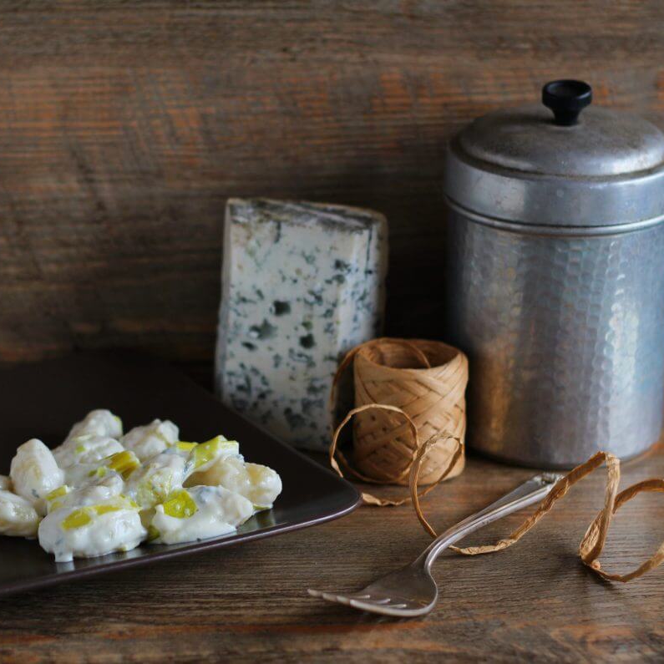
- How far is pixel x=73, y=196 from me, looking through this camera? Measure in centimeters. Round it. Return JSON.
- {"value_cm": 82}
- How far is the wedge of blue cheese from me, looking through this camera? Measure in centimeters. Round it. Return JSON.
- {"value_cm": 77}
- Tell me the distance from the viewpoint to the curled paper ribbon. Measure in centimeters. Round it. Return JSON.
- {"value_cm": 71}
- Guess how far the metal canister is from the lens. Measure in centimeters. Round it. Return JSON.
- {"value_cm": 74}
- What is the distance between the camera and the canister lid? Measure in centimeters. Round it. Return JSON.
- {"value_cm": 72}
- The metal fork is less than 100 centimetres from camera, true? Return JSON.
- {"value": true}
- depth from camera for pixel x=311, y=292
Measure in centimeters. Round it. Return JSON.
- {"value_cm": 77}
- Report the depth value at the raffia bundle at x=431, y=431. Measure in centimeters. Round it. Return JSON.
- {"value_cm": 75}
